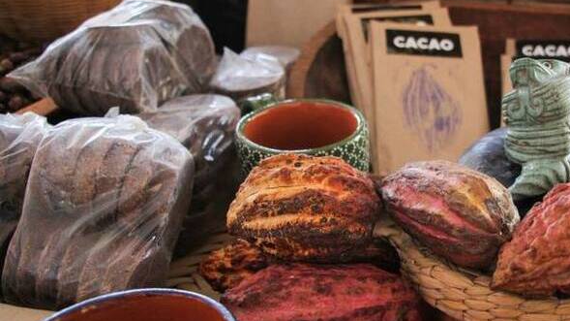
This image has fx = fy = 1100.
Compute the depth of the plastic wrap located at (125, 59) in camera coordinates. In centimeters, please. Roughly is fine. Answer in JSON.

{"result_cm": 121}

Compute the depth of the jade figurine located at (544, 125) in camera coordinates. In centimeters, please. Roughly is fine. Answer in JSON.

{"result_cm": 98}

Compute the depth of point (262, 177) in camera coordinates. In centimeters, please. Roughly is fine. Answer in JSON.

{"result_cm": 94}

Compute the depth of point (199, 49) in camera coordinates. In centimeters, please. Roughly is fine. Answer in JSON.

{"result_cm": 135}

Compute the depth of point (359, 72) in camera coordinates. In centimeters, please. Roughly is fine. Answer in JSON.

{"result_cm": 144}

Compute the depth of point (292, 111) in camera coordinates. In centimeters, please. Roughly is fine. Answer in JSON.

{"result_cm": 114}

